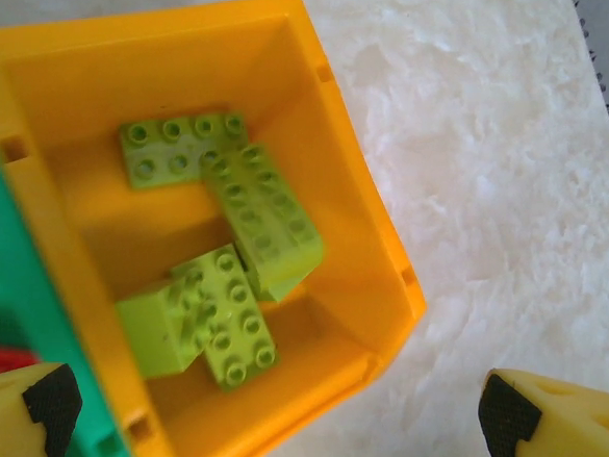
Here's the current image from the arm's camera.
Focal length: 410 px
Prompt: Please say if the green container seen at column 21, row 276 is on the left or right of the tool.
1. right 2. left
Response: 2

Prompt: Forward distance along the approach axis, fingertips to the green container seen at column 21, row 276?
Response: 27 mm

